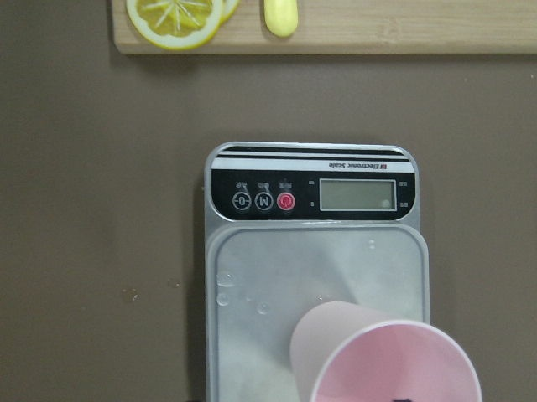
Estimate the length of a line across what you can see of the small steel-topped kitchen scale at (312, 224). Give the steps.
Physical span ≈ 14.3 cm
Edges: (205, 272), (427, 270)
Apparent span = sqrt((427 - 205)^2 + (272 - 270)^2) = 222 px
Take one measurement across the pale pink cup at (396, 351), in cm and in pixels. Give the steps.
Physical span ≈ 8.9 cm
Edges: (290, 351), (463, 351)
Apparent span = 463 - 290 = 173 px
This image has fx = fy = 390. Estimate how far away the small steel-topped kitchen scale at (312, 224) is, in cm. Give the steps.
Distance from the camera = focal length * physical span / apparent span = 390 * 14.3 / 222 = 25.1 cm
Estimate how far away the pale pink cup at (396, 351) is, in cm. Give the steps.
Distance from the camera = focal length * physical span / apparent span = 390 * 8.9 / 173 = 20.1 cm
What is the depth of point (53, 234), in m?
0.26
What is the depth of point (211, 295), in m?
0.23
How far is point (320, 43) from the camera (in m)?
0.27
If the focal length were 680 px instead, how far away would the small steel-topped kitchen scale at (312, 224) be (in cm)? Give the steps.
Distance from the camera = focal length * physical span / apparent span = 680 * 14.3 / 222 = 43.8 cm
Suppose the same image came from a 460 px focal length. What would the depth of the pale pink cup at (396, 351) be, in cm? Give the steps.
Distance from the camera = focal length * physical span / apparent span = 460 * 8.9 / 173 = 23.7 cm
